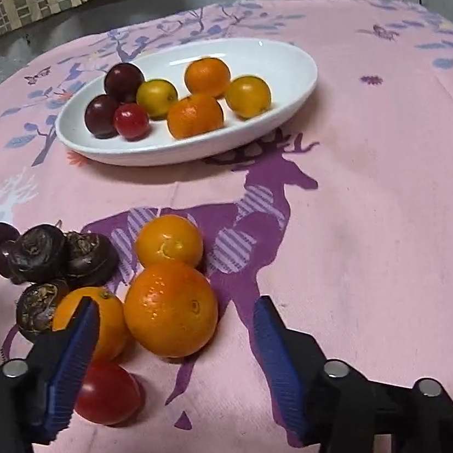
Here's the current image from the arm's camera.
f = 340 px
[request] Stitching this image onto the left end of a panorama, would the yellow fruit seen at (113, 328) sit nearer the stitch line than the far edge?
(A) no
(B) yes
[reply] (A)
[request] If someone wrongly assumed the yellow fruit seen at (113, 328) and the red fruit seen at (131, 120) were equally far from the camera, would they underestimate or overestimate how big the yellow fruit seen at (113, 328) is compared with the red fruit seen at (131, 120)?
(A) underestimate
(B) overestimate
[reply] (B)
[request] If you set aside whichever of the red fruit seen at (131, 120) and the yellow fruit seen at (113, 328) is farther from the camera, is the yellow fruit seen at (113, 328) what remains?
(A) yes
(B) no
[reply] (A)
